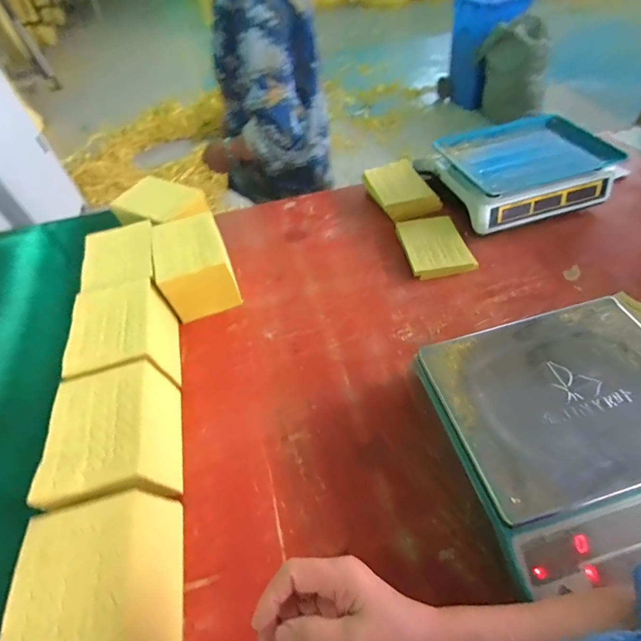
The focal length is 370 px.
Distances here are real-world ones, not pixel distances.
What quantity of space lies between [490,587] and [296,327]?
0.456 metres

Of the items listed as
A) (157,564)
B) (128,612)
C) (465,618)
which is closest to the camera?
(465,618)

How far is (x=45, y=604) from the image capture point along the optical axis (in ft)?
1.138

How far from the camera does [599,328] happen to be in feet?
1.601

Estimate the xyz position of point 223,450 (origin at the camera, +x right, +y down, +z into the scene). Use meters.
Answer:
(-0.140, 0.189, 0.536)

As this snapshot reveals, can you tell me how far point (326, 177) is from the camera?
1225 millimetres

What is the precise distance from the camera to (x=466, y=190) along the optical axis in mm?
754

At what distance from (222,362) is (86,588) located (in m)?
0.338

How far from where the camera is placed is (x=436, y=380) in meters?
0.467

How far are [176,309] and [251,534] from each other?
0.390 meters

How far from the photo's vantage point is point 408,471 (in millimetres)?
489

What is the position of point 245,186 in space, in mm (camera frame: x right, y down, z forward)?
(-254, -453, 1275)

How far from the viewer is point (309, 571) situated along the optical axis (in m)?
0.282

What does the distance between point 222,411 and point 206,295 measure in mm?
213

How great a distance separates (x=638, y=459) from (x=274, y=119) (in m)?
0.937

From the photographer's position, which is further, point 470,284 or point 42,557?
point 470,284

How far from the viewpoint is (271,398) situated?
1.922ft

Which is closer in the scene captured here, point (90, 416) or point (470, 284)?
point (90, 416)

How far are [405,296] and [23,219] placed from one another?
80.50 inches

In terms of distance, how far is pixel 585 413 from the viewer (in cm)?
42.2

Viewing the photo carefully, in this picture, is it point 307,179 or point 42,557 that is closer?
point 42,557

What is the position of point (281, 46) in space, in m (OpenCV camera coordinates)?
(-0.087, -0.607, 0.841)

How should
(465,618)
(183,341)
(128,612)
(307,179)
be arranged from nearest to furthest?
(465,618)
(128,612)
(183,341)
(307,179)
